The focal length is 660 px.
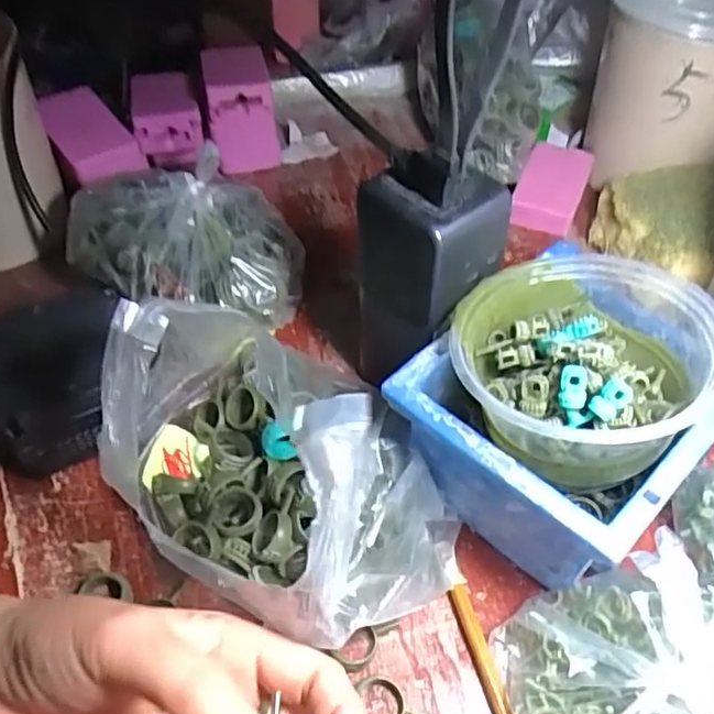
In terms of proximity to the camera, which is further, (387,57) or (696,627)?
(387,57)

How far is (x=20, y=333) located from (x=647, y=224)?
0.377m

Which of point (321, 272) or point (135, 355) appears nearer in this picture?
point (135, 355)

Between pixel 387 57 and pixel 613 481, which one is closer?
pixel 613 481

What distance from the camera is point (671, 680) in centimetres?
22.7

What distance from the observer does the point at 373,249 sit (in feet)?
1.051

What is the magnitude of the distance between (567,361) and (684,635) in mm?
122

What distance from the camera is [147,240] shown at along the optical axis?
1.315ft

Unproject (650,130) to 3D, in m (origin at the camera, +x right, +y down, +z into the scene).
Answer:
(0.202, -0.152, 0.468)

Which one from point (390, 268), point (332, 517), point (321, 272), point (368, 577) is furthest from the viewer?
point (321, 272)

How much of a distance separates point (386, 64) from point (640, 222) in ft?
0.918

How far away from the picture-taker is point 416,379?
29.3 cm

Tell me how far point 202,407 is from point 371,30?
1.352 feet

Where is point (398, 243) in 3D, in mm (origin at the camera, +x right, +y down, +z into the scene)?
(19, -48, 302)

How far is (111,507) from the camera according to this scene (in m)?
0.338

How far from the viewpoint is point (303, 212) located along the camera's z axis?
1.640 ft

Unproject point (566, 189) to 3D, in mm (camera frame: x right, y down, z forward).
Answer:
(149, -115, 479)

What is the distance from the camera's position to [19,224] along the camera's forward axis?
44.2 cm

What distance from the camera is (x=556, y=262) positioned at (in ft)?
1.049

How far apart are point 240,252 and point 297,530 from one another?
0.180 metres

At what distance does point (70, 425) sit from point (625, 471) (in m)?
0.267

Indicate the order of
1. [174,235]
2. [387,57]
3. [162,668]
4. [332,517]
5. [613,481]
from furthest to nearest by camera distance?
[387,57] > [174,235] > [613,481] > [332,517] > [162,668]

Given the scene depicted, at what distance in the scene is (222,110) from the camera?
1.610 ft
